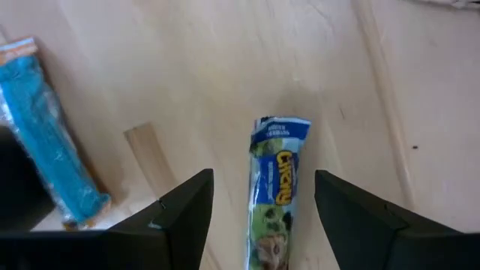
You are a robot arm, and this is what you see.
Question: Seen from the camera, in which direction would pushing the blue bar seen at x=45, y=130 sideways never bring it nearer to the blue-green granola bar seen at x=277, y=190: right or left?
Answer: Left.

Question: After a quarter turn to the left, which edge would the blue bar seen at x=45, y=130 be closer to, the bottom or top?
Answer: Bottom.

